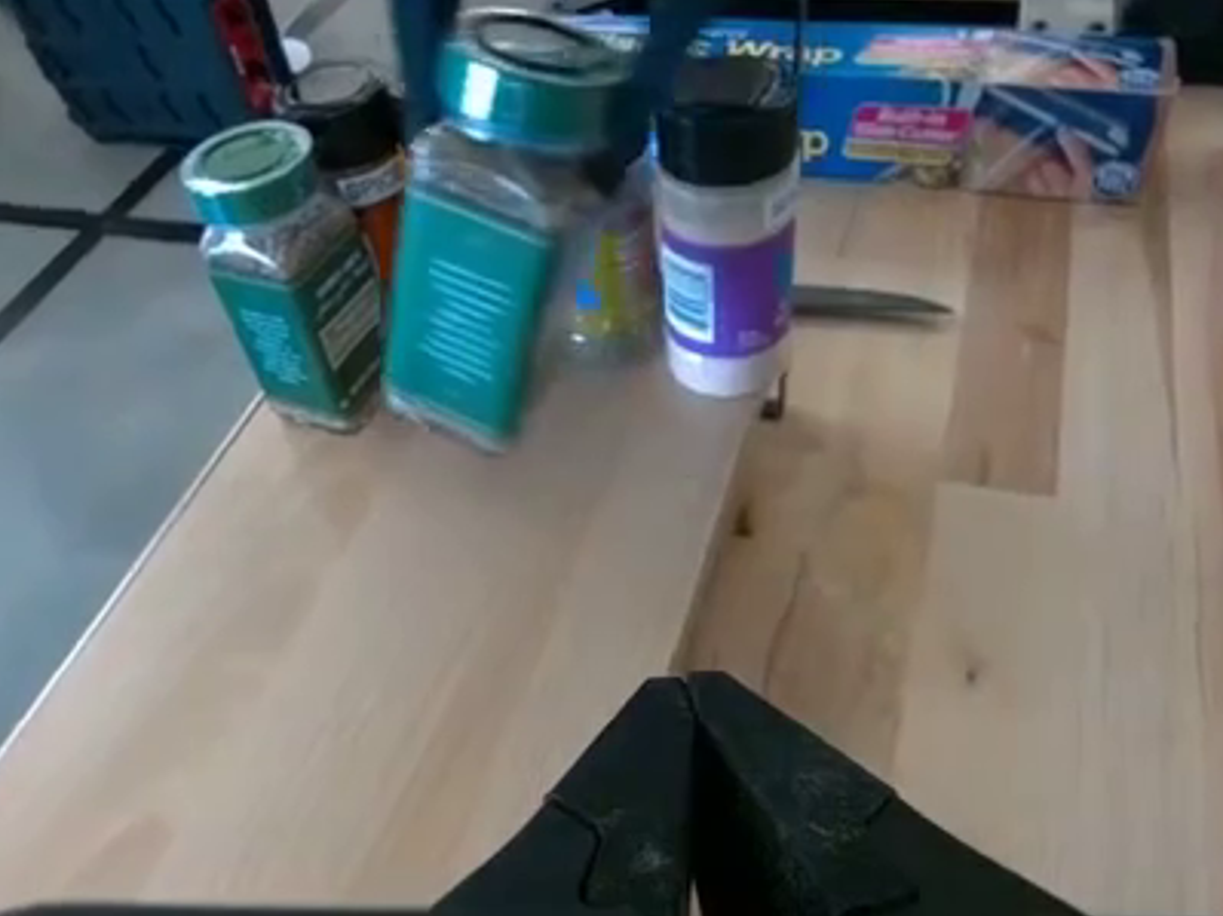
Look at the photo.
Q: If the hand sits mid-frame, which side of it, left or right, has less room to spare because of the green jar?
A: left
Q: If a grasp were aimed at the exact centre of this view, on which side of the gripper would the green jar be, left or right?
A: left
